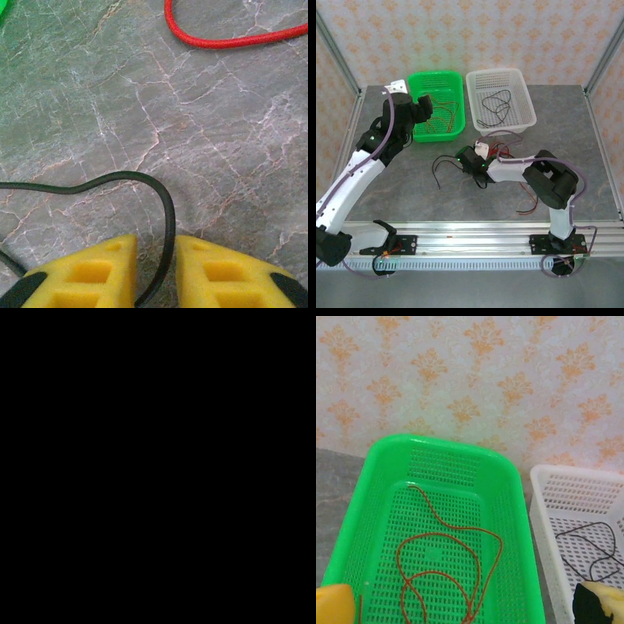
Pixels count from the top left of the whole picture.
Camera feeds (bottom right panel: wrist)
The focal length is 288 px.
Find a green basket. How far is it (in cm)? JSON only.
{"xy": [444, 443], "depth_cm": 53.2}
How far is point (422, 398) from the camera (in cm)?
49.6
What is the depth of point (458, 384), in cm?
47.2
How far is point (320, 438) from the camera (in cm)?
57.6
